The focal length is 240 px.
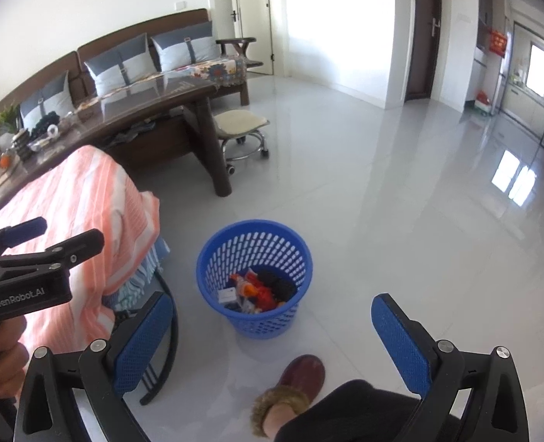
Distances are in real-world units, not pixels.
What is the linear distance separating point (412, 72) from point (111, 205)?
284.2cm

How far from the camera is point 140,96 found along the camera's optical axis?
790 mm

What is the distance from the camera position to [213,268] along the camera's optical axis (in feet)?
1.877

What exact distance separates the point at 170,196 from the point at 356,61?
2.005 meters

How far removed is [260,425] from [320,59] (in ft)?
9.301

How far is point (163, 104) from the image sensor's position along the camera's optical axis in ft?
2.164

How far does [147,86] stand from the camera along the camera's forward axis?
35.91 inches

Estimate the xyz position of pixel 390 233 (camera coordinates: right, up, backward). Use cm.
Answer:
(47.6, -4.7, -87.6)

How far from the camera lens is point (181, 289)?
0.737m

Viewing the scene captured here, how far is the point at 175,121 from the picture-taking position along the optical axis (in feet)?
3.245

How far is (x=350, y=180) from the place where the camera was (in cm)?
110.5

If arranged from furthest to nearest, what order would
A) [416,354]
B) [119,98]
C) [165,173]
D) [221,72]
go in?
1. [221,72]
2. [165,173]
3. [119,98]
4. [416,354]

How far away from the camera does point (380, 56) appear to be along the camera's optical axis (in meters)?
1.531

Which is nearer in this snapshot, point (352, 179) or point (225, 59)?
point (352, 179)

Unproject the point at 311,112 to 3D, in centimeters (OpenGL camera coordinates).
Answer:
(30.7, 84.0, -169.9)

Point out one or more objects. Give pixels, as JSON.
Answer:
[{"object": "basket", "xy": [261, 324]}]

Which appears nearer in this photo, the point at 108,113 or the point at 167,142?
the point at 108,113

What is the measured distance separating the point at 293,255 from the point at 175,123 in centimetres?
84.0
